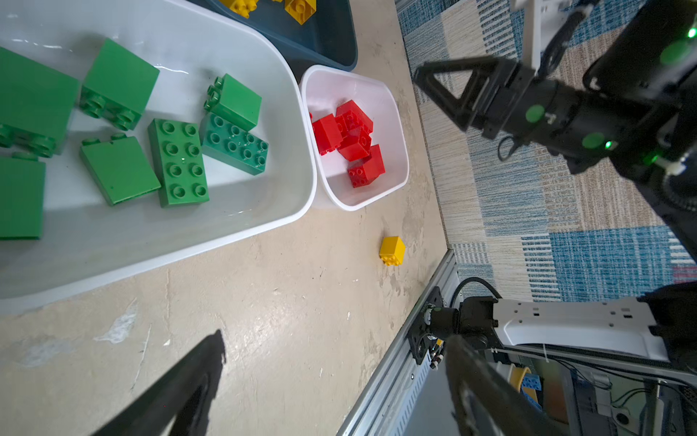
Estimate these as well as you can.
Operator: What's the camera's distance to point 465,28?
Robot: 25.1 in
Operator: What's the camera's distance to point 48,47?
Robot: 6.3 in
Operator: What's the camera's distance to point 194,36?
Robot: 7.7 in
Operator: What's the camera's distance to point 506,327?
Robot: 16.7 in
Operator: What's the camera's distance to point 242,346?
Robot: 9.5 in
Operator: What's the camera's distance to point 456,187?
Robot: 29.3 in
